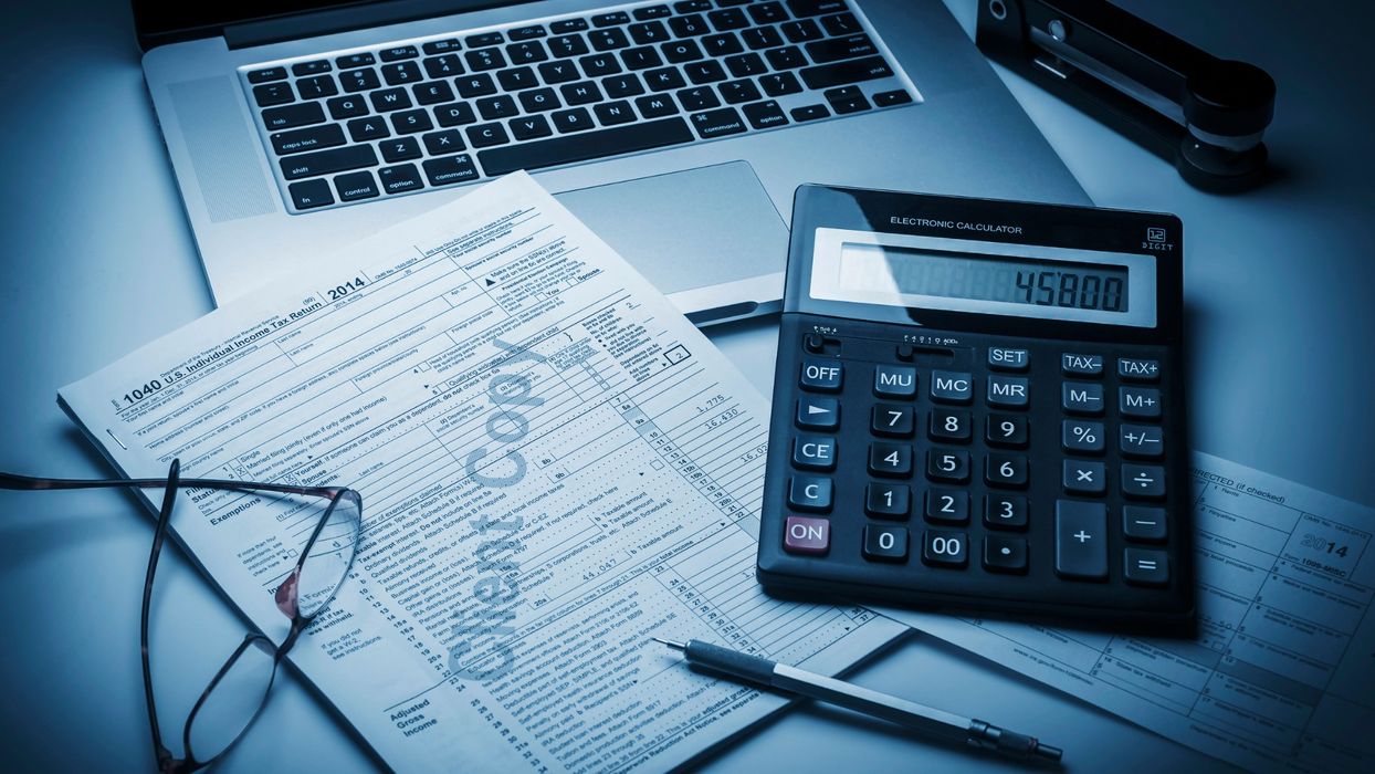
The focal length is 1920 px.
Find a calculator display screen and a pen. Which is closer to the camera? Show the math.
Calculator display screen: at (984, 278), depth ≈ 72.6 cm
Pen: at (862, 700), depth ≈ 64.0 cm
Comparison: 64.0 < 72.6
Answer: pen
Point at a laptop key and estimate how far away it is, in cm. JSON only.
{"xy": [587, 145], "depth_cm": 80.4}
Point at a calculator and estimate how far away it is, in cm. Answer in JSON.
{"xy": [980, 408], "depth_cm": 69.5}
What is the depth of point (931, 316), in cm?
71.9
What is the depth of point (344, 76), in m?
0.821
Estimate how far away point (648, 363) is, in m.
0.727
